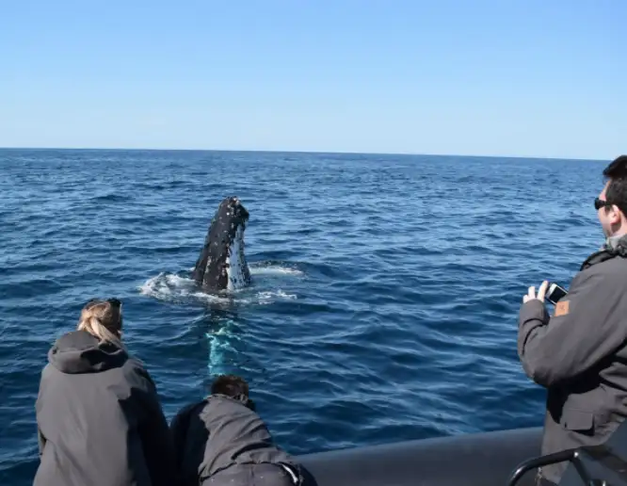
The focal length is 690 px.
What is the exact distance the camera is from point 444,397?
10117mm

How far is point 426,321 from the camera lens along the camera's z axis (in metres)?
14.1

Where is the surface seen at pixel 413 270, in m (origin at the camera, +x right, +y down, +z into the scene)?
(2.87, 0.79, 19.73)

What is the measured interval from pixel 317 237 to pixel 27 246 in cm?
972

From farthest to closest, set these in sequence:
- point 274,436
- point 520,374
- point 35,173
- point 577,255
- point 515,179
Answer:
point 515,179
point 35,173
point 577,255
point 520,374
point 274,436

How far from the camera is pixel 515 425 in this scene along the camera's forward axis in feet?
30.6

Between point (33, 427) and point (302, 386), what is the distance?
3.77m

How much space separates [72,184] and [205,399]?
48240mm

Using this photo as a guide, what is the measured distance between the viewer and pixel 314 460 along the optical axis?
5508 mm

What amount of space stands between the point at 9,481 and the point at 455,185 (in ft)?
189

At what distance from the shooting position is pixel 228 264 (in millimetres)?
15281

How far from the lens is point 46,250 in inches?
845

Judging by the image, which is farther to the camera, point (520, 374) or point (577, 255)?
point (577, 255)

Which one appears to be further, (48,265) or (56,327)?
(48,265)

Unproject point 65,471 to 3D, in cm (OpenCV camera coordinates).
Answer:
(-156, 144, 436)

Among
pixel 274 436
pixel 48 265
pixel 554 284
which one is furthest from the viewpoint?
pixel 48 265

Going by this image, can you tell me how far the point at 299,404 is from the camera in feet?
32.0

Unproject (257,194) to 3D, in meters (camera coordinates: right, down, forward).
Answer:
(-3.65, -3.16, 44.97)

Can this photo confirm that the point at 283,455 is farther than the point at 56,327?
No

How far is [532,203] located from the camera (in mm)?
43438

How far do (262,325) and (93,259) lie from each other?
8787 mm

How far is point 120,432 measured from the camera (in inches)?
170

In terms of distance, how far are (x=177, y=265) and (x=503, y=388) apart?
11146 millimetres
